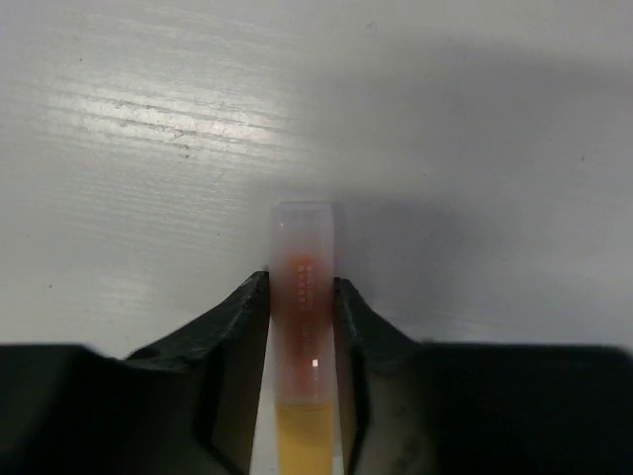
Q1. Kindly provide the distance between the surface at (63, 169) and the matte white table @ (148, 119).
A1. 3.7 centimetres.

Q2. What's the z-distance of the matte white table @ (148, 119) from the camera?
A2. 13.4 centimetres.

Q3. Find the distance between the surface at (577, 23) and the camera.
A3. 12.5 centimetres.

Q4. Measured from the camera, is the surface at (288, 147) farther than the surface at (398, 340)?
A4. Yes.

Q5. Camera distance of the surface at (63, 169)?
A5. 13.9 centimetres.

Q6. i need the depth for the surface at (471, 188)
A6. 14.0 centimetres.

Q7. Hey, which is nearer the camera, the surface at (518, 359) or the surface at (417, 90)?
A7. The surface at (518, 359).

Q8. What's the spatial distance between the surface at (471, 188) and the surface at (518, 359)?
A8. 11.7 centimetres.

